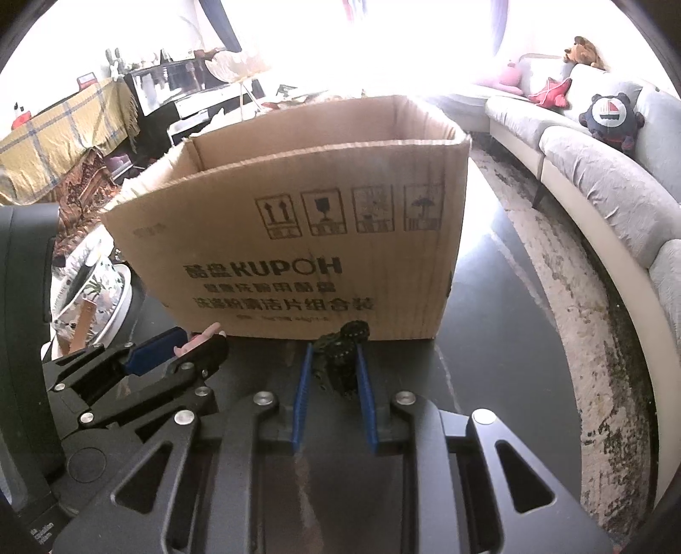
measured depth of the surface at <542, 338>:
16.4 centimeters
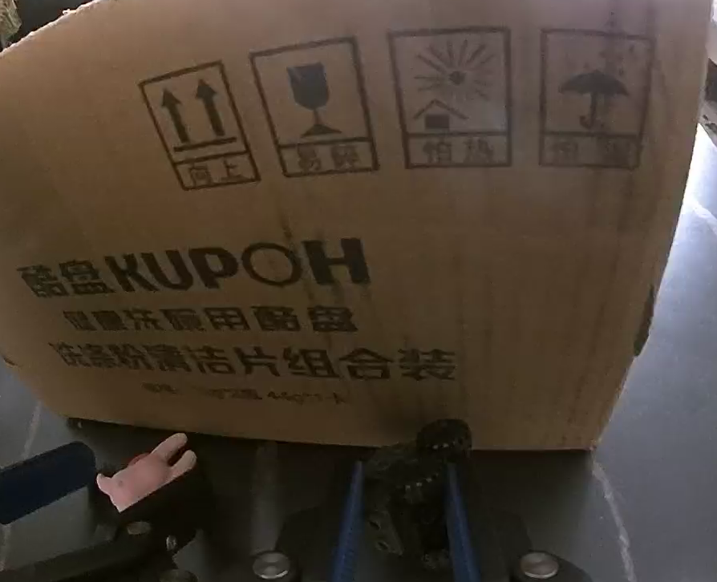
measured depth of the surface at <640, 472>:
13.5 centimeters
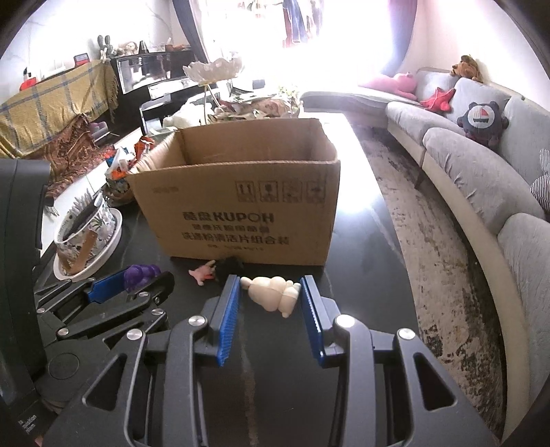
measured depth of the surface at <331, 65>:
252.5 centimeters
